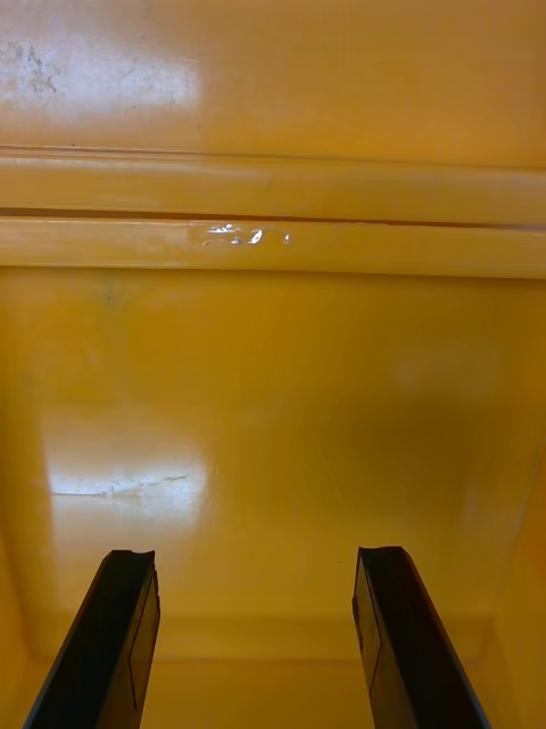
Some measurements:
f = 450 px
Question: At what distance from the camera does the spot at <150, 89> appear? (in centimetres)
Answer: 17.9 centimetres.

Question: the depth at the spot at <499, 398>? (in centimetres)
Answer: 22.8 centimetres.

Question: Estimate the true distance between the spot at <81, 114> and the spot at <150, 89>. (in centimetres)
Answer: 3.1 centimetres.

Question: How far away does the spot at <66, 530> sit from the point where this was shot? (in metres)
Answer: 0.258 metres.

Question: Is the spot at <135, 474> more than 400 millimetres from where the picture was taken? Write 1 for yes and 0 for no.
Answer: 0

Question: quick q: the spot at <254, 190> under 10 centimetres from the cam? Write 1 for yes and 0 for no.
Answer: 0

